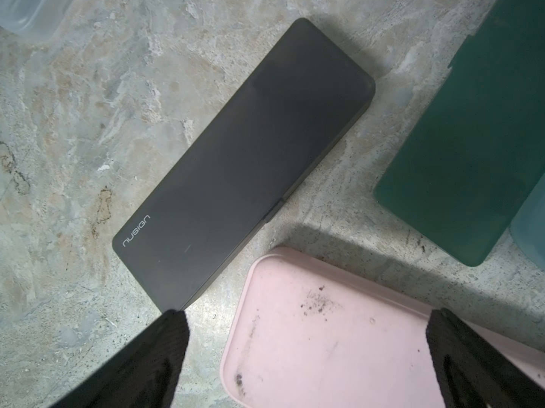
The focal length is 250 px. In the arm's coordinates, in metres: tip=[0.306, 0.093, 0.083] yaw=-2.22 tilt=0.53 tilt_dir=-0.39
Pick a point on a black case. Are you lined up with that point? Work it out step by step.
Black case: at (244, 158)
Where the gripper would land: (314, 276)
Gap right in the image: about -0.047 m
Gap up in the image: about 0.067 m
Image right, in the arm's axes = (cos(yaw), sin(yaw)) = (cos(-2.22), sin(-2.22)) = (-0.605, -0.797)
Image up, in the arm's axes = (-sin(yaw), cos(yaw)) = (0.797, -0.605)
Move = gap right * image right + gap up * image up = -0.047 * (-0.605, -0.797) + 0.067 * (0.797, -0.605) = (0.082, -0.003) m
New position = tip + move = (0.306, 0.093) + (0.082, -0.003) = (0.388, 0.090) m
Length of the move = sqrt(0.082^2 + (-0.003)^2) = 0.082 m
Lined up (within 0.02 m)? 0.082 >= 0.02, so no
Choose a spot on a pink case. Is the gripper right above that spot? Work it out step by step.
Pink case: at (326, 339)
Where the gripper would land: (314, 276)
Gap right in the image: about 0.008 m
Gap up in the image: about -0.032 m
Image right, in the arm's axes = (cos(yaw), sin(yaw)) = (cos(-2.22), sin(-2.22)) = (-0.605, -0.797)
Image up, in the arm's axes = (-sin(yaw), cos(yaw)) = (0.797, -0.605)
Move = gap right * image right + gap up * image up = 0.008 * (-0.605, -0.797) + (-0.032) * (0.797, -0.605) = (-0.030, 0.013) m
New position = tip + move = (0.306, 0.093) + (-0.030, 0.013) = (0.276, 0.106) m
Length of the move = sqrt((-0.030)^2 + 0.013^2) = 0.033 m
Lined up (within 0.02 m)? 0.033 >= 0.02, so no
